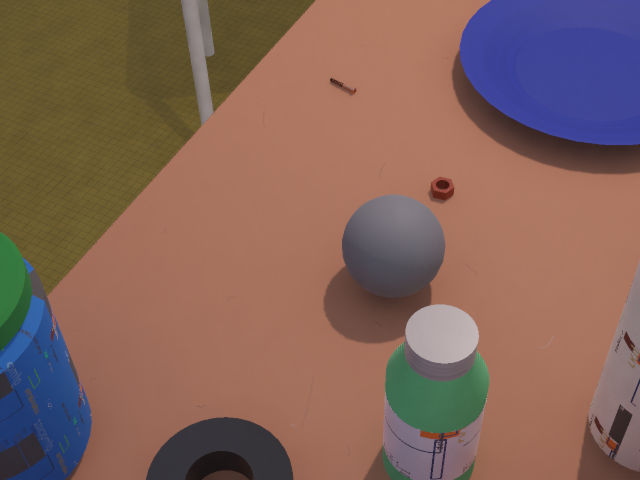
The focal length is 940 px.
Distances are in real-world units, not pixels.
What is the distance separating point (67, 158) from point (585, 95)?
5.034ft

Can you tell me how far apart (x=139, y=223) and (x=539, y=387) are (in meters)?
0.255

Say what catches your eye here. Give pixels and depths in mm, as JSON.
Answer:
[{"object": "ball", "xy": [393, 246], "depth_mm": 487}]

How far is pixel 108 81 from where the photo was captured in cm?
216.0

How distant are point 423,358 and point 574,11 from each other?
40.7 cm

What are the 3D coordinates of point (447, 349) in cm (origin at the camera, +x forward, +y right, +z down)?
(38.0, 5.2, 4.4)

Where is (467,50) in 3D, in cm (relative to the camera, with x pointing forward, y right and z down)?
(64.8, 10.2, -13.1)

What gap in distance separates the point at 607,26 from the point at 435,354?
15.77 inches

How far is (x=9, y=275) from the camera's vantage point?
0.386 m

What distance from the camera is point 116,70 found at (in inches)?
86.11

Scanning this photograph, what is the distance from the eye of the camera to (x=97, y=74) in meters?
2.179

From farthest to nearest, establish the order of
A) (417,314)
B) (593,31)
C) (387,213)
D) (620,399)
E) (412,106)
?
1. (593,31)
2. (412,106)
3. (387,213)
4. (620,399)
5. (417,314)

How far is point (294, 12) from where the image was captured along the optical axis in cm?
232.2

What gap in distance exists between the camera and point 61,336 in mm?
430

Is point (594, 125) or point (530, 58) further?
point (530, 58)

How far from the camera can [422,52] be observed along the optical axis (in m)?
0.678

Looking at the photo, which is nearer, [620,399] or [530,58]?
[620,399]

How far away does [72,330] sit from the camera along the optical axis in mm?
519
